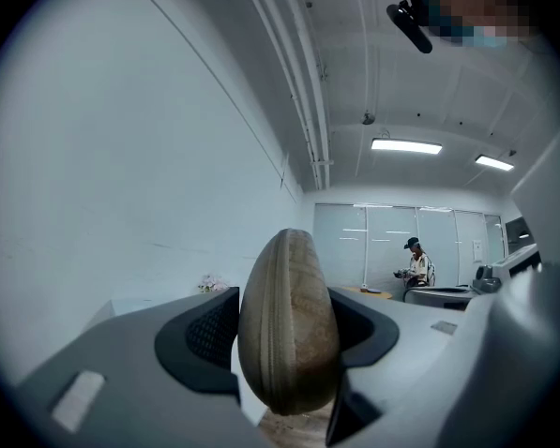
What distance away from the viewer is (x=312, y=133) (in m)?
1.584

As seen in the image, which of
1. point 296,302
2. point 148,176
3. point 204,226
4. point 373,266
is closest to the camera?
point 296,302

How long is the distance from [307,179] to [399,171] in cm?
202.6

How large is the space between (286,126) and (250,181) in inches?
55.58

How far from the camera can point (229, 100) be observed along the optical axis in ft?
2.526

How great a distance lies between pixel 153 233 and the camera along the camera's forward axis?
0.471 metres

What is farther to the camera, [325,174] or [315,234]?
[315,234]

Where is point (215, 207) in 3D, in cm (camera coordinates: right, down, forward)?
(-39.1, -10.0, 80.6)

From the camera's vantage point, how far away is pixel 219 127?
0.744 metres

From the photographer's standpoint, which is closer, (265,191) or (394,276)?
(265,191)

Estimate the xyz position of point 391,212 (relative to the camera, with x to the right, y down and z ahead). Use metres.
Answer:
(2.142, -0.221, 2.326)

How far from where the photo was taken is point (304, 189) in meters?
2.992

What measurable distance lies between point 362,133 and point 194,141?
6.964 feet

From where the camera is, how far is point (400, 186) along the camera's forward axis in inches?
92.28

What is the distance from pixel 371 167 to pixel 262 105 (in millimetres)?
2552

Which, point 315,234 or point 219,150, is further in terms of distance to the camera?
point 315,234

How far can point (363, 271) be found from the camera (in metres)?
2.278

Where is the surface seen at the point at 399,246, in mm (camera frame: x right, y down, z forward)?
(2184, 423, 2156)

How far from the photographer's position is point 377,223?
2.381 metres

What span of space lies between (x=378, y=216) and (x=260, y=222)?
2327 mm

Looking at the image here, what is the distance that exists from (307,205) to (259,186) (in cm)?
177.4

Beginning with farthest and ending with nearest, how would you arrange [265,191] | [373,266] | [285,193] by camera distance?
[373,266] > [285,193] > [265,191]

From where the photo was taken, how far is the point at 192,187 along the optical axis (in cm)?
64.6
